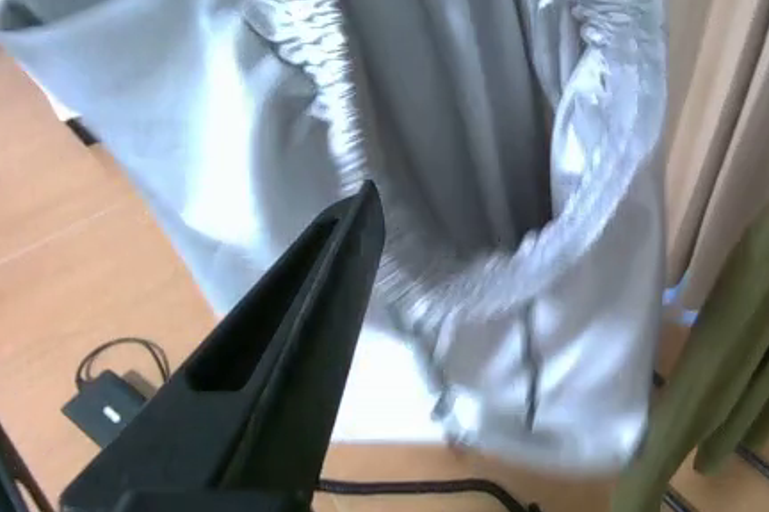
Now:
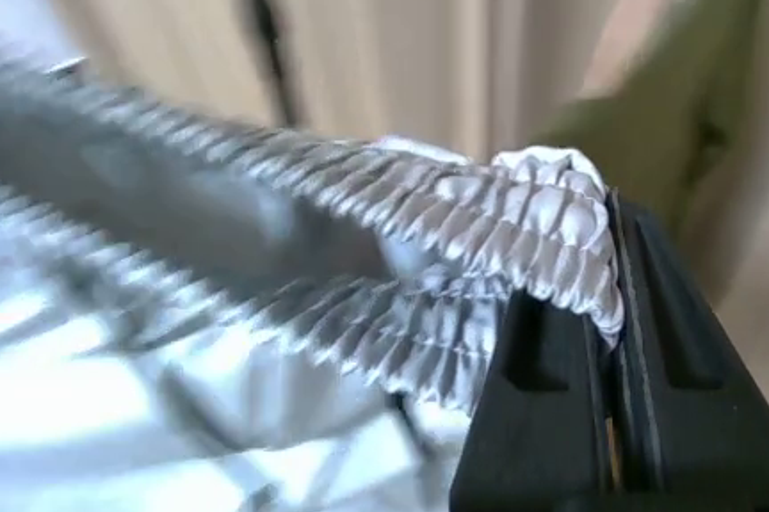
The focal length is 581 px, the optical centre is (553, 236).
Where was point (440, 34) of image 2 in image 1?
out of view
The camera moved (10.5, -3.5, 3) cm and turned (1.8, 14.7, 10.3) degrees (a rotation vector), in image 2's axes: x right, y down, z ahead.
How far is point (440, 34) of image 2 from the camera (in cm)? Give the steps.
Match in image 1: out of view, so can't triangulate
Depth by eye ≈ 63.7 cm
